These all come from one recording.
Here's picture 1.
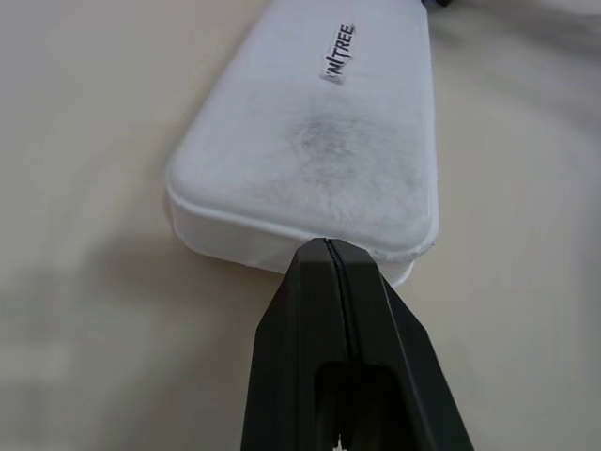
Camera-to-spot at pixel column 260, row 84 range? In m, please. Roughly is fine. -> 0.13 meters
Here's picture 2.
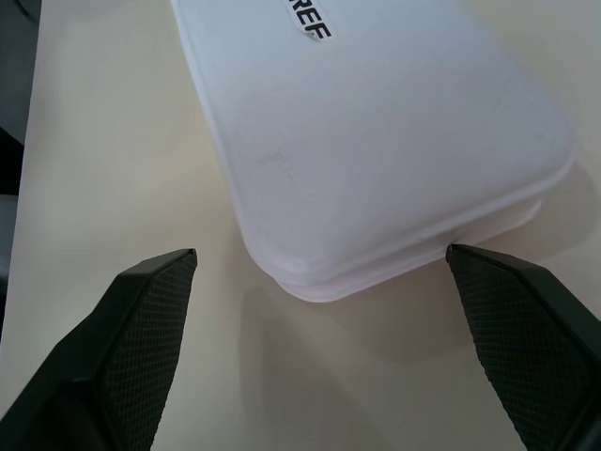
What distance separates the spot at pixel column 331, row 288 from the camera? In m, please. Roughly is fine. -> 0.10 meters
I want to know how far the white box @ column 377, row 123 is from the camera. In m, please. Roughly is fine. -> 0.10 meters
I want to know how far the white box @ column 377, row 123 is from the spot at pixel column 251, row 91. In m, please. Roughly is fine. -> 0.04 meters
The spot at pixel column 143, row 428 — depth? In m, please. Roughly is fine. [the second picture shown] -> 0.07 meters
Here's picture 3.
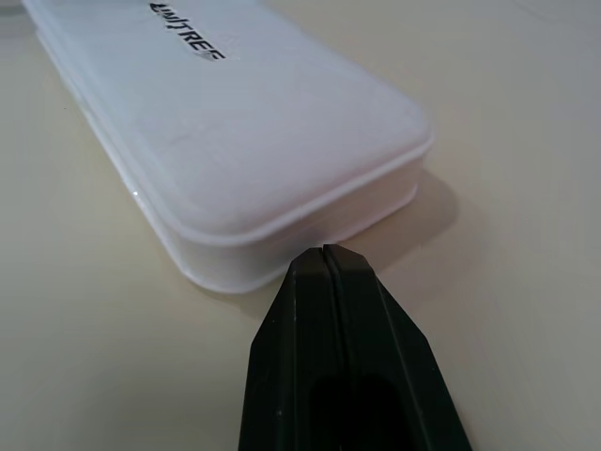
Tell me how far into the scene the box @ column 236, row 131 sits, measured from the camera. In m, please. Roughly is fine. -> 0.09 meters
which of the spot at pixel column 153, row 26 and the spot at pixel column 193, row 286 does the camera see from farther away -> the spot at pixel column 153, row 26
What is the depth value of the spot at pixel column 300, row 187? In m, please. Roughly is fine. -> 0.08 meters
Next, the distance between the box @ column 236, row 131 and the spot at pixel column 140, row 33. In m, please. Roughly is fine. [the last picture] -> 0.07 meters
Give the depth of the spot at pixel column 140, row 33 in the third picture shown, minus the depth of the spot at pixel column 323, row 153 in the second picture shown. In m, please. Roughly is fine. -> 0.03 meters
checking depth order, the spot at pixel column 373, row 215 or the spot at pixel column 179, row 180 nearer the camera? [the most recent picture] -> the spot at pixel column 179, row 180
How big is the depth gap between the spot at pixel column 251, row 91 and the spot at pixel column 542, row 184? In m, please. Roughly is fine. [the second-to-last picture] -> 0.02 meters
